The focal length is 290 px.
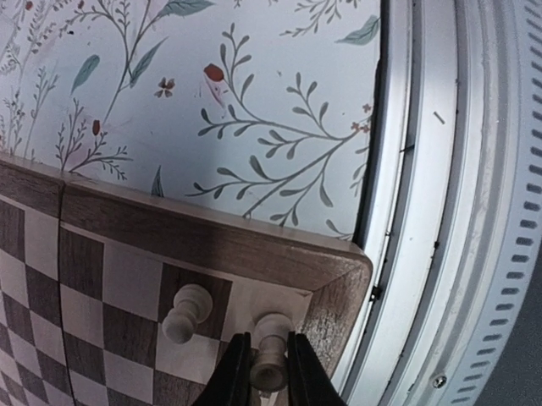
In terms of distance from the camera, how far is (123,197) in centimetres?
11.3

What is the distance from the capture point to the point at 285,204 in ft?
0.437

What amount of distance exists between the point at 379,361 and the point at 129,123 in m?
0.189

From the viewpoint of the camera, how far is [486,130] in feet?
0.399

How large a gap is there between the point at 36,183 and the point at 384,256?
17.9cm

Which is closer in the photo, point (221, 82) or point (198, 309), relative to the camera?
point (198, 309)

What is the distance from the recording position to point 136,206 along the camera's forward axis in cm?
11.1

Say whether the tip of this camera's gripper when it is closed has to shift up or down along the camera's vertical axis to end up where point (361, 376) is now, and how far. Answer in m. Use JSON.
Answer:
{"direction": "down", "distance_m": 0.053}

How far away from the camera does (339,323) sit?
11.3 cm

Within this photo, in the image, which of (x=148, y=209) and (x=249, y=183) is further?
(x=249, y=183)

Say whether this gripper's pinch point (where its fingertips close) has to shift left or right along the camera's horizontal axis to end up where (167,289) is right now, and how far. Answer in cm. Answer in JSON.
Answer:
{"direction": "left", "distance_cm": 4.4}

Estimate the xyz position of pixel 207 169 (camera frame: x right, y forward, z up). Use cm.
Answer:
(-2.8, 13.3, 1.4)

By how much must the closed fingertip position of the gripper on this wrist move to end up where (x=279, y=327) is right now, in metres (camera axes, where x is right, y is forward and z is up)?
(0.004, 0.012, 0.001)

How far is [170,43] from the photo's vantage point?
127 millimetres

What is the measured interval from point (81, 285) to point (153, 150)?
77mm

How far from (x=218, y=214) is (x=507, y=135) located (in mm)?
161

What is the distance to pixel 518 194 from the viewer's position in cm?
12.4

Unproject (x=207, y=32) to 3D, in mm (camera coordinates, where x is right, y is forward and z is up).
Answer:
(-31, 125, 83)

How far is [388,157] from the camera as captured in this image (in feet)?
0.421

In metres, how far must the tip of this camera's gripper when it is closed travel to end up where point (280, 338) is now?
0.006

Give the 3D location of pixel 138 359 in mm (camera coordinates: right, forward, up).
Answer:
(-66, 120, -81)

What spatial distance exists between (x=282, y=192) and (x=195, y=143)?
4.7 centimetres

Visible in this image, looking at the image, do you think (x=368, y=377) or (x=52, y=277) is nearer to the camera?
(x=52, y=277)

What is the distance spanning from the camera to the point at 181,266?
113 mm

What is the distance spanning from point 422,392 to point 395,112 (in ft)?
0.564
